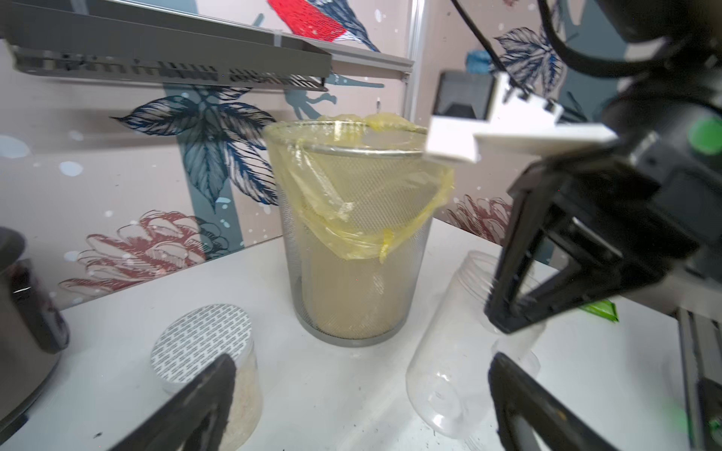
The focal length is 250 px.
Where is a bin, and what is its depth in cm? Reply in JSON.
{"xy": [390, 297], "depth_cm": 35.8}
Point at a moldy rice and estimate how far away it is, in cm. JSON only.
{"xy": [243, 398], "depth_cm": 25.6}
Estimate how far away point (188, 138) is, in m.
0.506
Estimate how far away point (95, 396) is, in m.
0.305
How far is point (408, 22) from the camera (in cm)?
76.0
